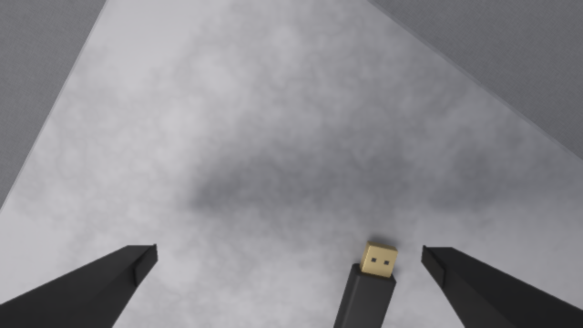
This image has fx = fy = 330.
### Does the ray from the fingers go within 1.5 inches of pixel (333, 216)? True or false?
true

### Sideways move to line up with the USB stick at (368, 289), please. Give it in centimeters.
About 3.1 centimeters to the right.

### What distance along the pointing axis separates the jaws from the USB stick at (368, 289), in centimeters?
Roughly 1.7 centimeters ahead of the tips.

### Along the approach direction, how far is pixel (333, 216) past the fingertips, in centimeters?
About 2.7 centimeters, forward only.

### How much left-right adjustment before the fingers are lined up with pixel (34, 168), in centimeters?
It comes to 10.2 centimeters to the left.

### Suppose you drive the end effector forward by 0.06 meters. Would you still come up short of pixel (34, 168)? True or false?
false

